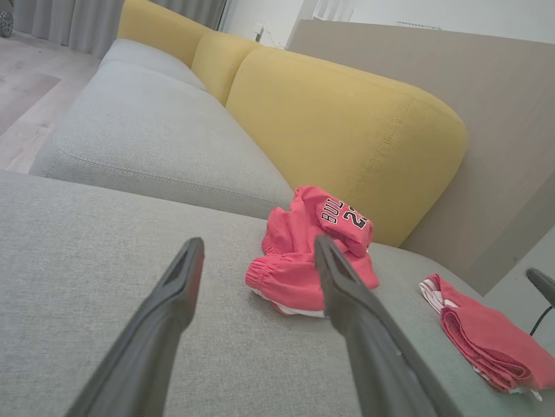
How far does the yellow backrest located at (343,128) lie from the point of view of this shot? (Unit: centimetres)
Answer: About 71.4 cm
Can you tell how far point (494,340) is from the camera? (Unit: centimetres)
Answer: About 36.5 cm
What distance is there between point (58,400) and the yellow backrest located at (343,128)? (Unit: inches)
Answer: About 27.9 in
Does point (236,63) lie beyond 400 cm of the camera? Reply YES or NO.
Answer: NO
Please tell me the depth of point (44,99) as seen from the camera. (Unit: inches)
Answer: About 54.8 in
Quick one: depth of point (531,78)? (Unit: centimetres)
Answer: About 68.6 cm
